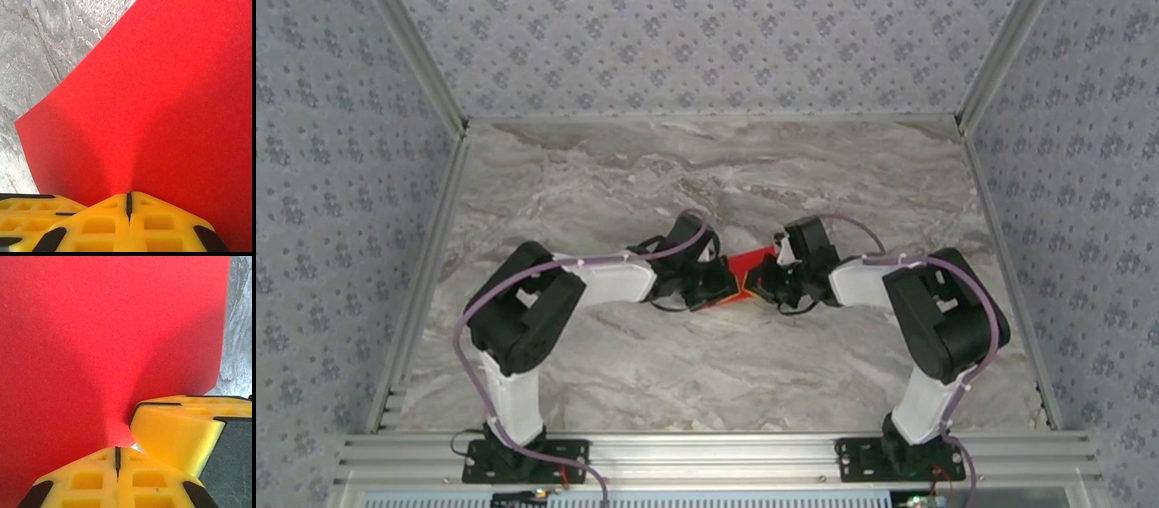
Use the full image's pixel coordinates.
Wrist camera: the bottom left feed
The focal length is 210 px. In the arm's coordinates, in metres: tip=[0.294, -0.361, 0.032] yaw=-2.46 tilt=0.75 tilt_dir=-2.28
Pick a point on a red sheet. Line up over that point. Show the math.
Red sheet: at (75, 350)
Spot straight below the gripper: (99, 446)
Error right in the picture ~ -0.011 m
Error up in the picture ~ 0.049 m
Picture right, in the arm's axes = (cos(yaw), sin(yaw)) = (cos(-2.46), sin(-2.46)) = (-0.777, -0.630)
Picture up, in the arm's axes = (-sin(yaw), cos(yaw)) = (0.630, -0.777)
Move = error right * picture right + error up * picture up = -0.011 * (-0.777, -0.630) + 0.049 * (0.630, -0.777) = (0.039, -0.031) m
New position = tip + move = (0.294, -0.361) + (0.039, -0.031) = (0.333, -0.392) m
Distance to move = sqrt(0.039**2 + (-0.031)**2) = 0.050 m
Lined up to begin with (within 0.02 m)? 0.050 >= 0.02, so no
